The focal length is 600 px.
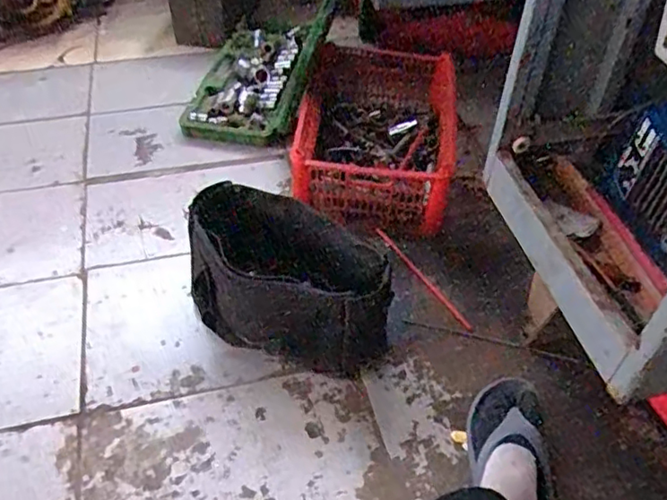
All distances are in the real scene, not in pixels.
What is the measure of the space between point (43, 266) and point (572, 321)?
0.859 meters

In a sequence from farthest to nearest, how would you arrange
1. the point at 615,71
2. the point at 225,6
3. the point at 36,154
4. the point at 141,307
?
1. the point at 225,6
2. the point at 36,154
3. the point at 141,307
4. the point at 615,71

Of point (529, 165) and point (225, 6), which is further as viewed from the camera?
point (225, 6)

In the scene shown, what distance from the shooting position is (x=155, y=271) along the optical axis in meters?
1.053

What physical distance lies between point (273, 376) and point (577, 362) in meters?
0.441

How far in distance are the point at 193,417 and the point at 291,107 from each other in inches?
25.85

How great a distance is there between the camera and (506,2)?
49.36 inches

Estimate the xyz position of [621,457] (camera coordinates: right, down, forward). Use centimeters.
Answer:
(39.1, 28.1, 81.9)

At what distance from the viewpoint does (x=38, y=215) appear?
1.122 meters

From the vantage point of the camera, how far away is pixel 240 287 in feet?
3.122

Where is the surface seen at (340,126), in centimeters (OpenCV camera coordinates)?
(1.4, -25.9, 126.8)

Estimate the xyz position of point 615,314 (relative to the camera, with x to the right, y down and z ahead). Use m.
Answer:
(0.323, 0.073, 0.691)

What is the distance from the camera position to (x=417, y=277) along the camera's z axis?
1.065m

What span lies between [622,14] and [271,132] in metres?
0.726

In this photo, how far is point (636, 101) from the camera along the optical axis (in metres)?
0.825

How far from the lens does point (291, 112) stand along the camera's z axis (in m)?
1.238

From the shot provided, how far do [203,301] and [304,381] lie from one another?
208 mm

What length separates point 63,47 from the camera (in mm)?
1397

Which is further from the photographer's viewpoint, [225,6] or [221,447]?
[225,6]

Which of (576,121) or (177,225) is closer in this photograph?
(576,121)

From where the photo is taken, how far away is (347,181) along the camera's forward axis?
3.594 ft

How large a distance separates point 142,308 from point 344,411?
37.8 cm

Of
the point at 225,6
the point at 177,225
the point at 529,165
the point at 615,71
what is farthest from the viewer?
the point at 225,6
